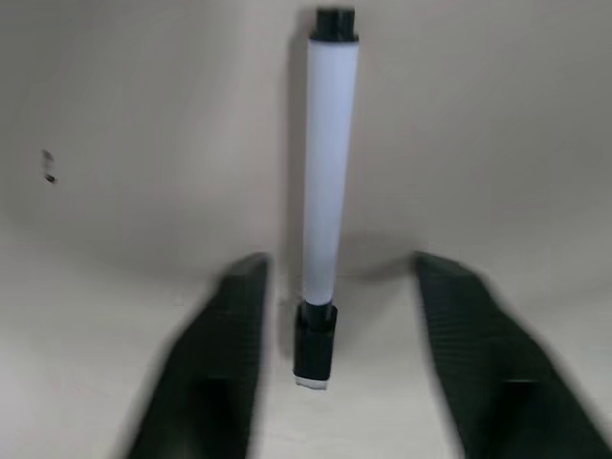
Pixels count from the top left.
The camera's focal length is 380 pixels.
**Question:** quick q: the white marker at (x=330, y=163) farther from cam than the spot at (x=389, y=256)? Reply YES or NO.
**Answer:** NO

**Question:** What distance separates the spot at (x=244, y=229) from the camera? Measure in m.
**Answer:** Around 0.102 metres

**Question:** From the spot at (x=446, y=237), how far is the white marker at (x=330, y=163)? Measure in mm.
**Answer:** Around 38 millimetres

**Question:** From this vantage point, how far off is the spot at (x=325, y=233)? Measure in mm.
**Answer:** Around 91 millimetres

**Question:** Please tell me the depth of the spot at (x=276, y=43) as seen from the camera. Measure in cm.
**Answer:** Around 7.4 centimetres

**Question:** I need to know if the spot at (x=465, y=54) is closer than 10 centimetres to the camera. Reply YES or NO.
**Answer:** YES

